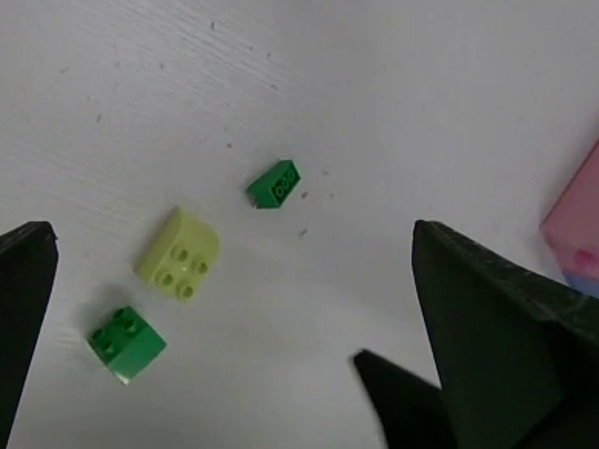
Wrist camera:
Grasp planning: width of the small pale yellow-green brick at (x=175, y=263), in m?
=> 0.036 m
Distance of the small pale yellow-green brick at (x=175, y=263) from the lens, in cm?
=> 34.5 cm
